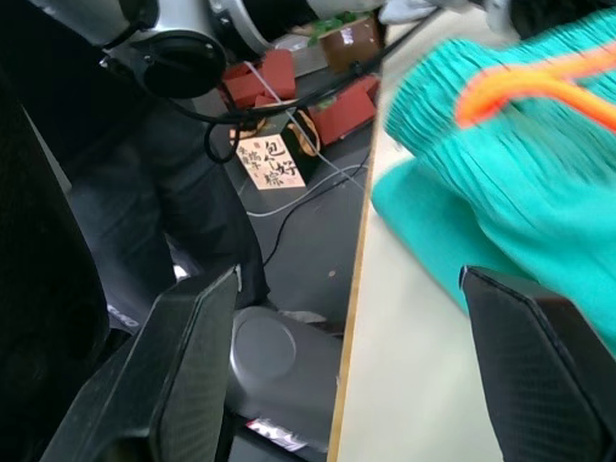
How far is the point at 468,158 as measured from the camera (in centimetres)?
15.5

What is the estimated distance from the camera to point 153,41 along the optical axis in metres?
0.314

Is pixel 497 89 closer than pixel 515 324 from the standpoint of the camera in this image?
No

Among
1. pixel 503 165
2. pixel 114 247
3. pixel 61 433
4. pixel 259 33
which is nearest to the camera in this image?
pixel 61 433

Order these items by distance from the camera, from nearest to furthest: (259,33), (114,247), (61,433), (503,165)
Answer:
(61,433), (503,165), (259,33), (114,247)

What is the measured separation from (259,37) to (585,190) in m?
0.253

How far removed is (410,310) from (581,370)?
15.3cm

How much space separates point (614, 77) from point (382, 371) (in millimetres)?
140

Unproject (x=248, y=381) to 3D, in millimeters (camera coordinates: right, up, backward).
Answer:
(-48, -121, -380)

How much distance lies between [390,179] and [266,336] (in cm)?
22.7

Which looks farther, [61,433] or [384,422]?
[384,422]

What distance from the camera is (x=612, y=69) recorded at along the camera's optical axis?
0.166m

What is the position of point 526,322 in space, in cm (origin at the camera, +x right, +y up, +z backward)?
(3.4, -1.4, -7.2)

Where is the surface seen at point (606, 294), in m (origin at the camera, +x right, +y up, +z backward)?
(0.087, -0.019, -0.134)

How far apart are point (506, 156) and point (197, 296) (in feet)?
0.379

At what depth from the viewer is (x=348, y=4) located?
310 mm

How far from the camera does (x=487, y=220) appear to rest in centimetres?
15.2

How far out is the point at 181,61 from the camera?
1.067ft

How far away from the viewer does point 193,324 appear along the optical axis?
0.240 ft

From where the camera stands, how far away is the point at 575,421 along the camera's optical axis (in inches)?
2.34

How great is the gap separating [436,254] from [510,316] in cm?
12.0

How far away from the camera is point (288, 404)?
405mm

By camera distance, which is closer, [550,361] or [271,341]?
[550,361]
